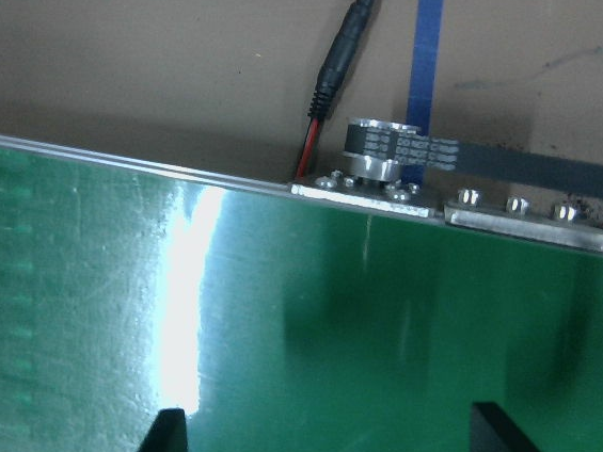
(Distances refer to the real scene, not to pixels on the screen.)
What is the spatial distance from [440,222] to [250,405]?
9.6cm

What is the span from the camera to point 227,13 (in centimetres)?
22.7

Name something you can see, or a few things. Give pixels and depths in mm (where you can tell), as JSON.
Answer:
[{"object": "red wire", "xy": [310, 145]}, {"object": "toothed pulley", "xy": [375, 168], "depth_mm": 183}, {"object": "glossy belt", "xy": [371, 332], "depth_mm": 166}]

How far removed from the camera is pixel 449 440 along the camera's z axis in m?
0.166

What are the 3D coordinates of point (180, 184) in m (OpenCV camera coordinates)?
(-0.042, -0.014, 0.172)

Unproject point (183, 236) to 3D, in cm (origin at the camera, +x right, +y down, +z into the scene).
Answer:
(-4.2, 0.4, 17.5)

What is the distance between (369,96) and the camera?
0.718ft

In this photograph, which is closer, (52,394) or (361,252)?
(361,252)

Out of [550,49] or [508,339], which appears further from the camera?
[550,49]

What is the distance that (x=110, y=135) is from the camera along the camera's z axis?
0.823 feet

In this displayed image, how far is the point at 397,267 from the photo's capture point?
16.0cm

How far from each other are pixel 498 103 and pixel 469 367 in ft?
0.365

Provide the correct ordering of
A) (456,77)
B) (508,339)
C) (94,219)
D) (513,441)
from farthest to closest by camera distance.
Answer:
(456,77) → (94,219) → (508,339) → (513,441)

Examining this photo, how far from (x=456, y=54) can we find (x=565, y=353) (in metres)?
0.125

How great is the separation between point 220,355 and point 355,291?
0.186 feet

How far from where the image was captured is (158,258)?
7.06 inches

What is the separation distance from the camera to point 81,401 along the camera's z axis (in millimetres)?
199

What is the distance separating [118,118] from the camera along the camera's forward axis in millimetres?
248
